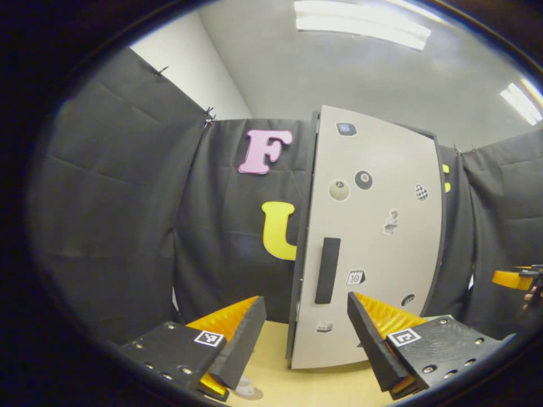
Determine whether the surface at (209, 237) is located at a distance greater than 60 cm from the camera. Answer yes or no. Yes
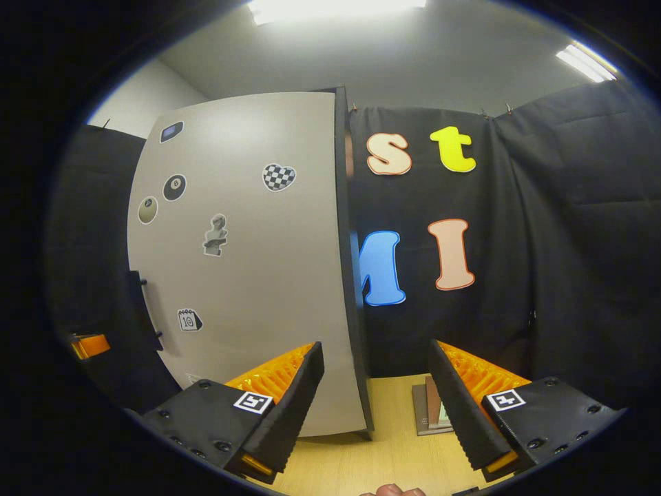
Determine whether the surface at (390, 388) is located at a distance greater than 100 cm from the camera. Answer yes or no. No
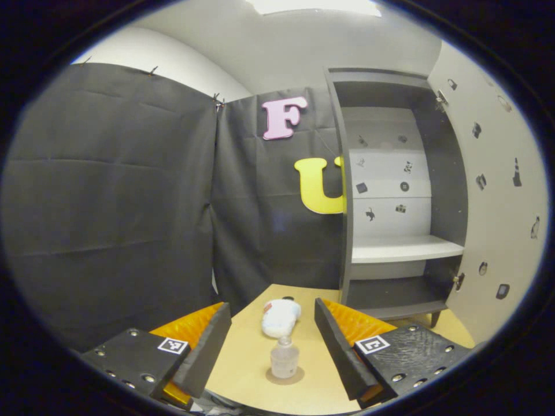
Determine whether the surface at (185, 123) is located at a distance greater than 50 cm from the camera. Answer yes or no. Yes
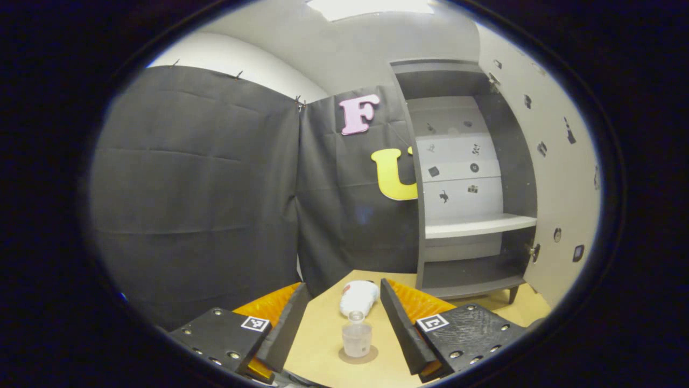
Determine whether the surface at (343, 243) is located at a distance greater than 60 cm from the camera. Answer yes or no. Yes
